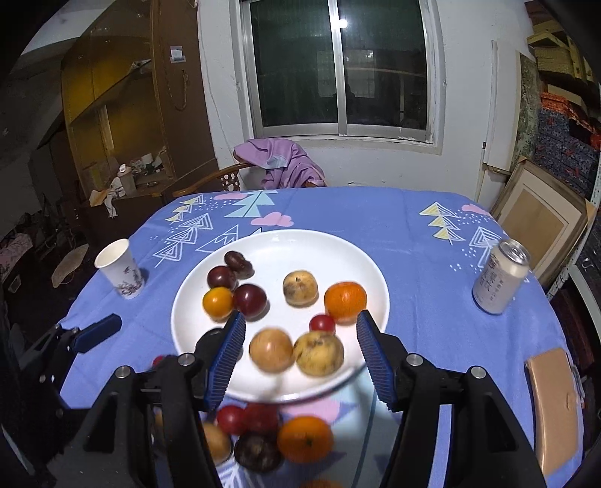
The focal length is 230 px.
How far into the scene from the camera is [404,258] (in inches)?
13.29

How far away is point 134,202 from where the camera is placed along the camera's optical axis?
0.98 metres

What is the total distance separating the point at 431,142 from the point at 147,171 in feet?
6.04

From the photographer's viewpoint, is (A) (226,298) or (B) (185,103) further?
(B) (185,103)

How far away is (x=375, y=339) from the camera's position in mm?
93

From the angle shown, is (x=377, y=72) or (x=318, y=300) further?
(x=377, y=72)

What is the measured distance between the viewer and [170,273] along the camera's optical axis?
0.36 m

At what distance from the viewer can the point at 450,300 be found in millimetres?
263

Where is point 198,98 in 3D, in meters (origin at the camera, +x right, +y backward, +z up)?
(-0.607, -1.023, 0.925)

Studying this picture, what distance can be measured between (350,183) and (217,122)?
0.91 metres

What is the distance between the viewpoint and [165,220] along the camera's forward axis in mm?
512

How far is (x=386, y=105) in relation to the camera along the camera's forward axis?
1074 mm

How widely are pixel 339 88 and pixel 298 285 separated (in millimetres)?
1288

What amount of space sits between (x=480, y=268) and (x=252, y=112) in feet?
4.78

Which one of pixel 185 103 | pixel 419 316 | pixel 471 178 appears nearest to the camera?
pixel 419 316

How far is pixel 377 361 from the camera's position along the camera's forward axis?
3.38 inches

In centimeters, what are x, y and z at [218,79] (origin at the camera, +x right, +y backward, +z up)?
(-49.5, -101.1, 104.9)
